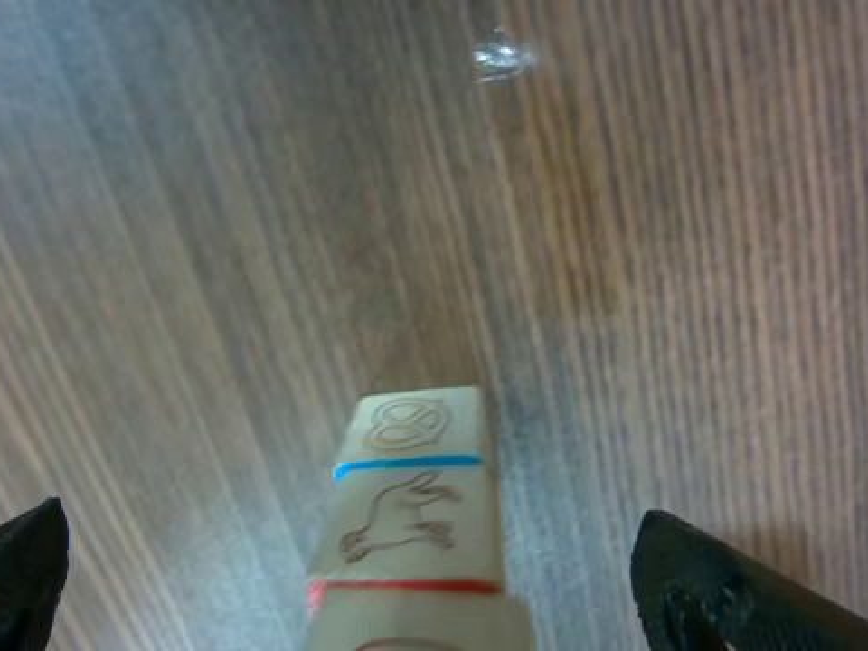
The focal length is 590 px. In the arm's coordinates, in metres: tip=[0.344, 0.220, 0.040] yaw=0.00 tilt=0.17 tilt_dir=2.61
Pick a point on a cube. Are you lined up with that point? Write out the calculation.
Cube: at (415, 427)
Going straight down, the gripper lands at: (349, 539)
Offset right in the picture ≈ 0.009 m
Offset up in the picture ≈ 0.004 m
Picture right, in the arm's axes = (cos(yaw), sin(yaw)) = (cos(0.00), sin(0.00)) = (1.000, 0.000)
Picture up, in the arm's axes = (-sin(yaw), cos(yaw)) = (0.000, 1.000)
Move = offset right · picture right + offset up · picture up = 0.009 · (1.000, 0.000) + 0.004 · (0.000, 1.000) = (0.009, 0.004) m
New position = tip + move = (0.344, 0.220) + (0.009, 0.004) = (0.353, 0.224) m
Distance to move = √(0.009² + 0.004²) = 0.010 m
Lined up (within 0.02 m)? 0.010 < 0.02, so yes
